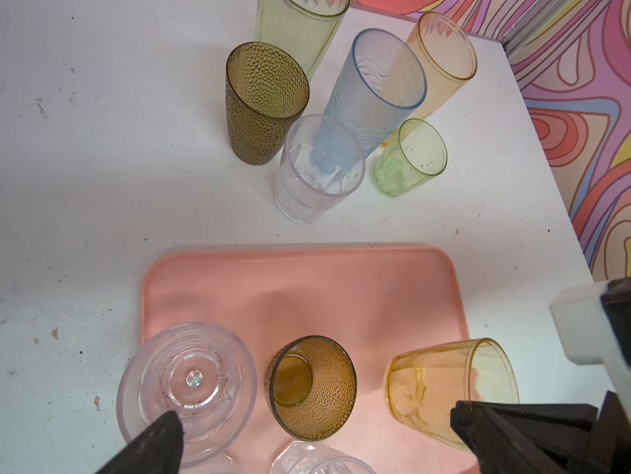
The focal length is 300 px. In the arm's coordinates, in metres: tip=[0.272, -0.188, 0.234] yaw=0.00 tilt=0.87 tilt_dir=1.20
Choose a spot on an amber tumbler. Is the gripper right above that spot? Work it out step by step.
Amber tumbler: pixel (311, 378)
Where the gripper would land: (248, 397)
Error right in the picture ≈ 0.078 m
Error up in the picture ≈ 0.009 m
Picture right, in the arm's axes = (cos(yaw), sin(yaw)) = (cos(0.00), sin(0.00)) = (1.000, 0.000)
Picture up, in the arm's axes = (-sin(yaw), cos(yaw)) = (0.000, 1.000)
Move = error right × picture right + error up × picture up = 0.078 × (1.000, 0.000) + 0.009 × (0.000, 1.000) = (0.078, 0.009) m
Goal = tip + move = (0.272, -0.188) + (0.078, 0.009) = (0.350, -0.179) m
Distance to move = √(0.078² + 0.009²) = 0.079 m
Lined up (within 0.02 m)? 0.079 ≥ 0.02, so no
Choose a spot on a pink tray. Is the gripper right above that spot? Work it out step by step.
Pink tray: pixel (379, 298)
Where the gripper would land: (248, 397)
Error right in the picture ≈ 0.167 m
Error up in the picture ≈ 0.095 m
Picture right, in the arm's axes = (cos(yaw), sin(yaw)) = (cos(0.00), sin(0.00)) = (1.000, 0.000)
Picture up, in the arm's axes = (-sin(yaw), cos(yaw)) = (0.000, 1.000)
Move = error right × picture right + error up × picture up = 0.167 × (1.000, 0.000) + 0.095 × (0.000, 1.000) = (0.167, 0.095) m
Goal = tip + move = (0.272, -0.188) + (0.167, 0.095) = (0.439, -0.093) m
Distance to move = √(0.167² + 0.095²) = 0.192 m
Lined up (within 0.02 m)? 0.192 ≥ 0.02, so no
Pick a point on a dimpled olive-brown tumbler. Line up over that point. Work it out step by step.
Dimpled olive-brown tumbler: pixel (266, 79)
Where the gripper would land: (248, 397)
Error right in the picture ≈ -0.002 m
Error up in the picture ≈ 0.286 m
Picture right, in the arm's axes = (cos(yaw), sin(yaw)) = (cos(0.00), sin(0.00)) = (1.000, 0.000)
Picture up, in the arm's axes = (-sin(yaw), cos(yaw)) = (0.000, 1.000)
Move = error right × picture right + error up × picture up = -0.002 × (1.000, 0.000) + 0.286 × (0.000, 1.000) = (-0.002, 0.286) m
Goal = tip + move = (0.272, -0.188) + (-0.002, 0.286) = (0.270, 0.098) m
Distance to move = √((-0.002)² + 0.286²) = 0.286 m
Lined up to begin with (within 0.02 m)? 0.286 ≥ 0.02, so no
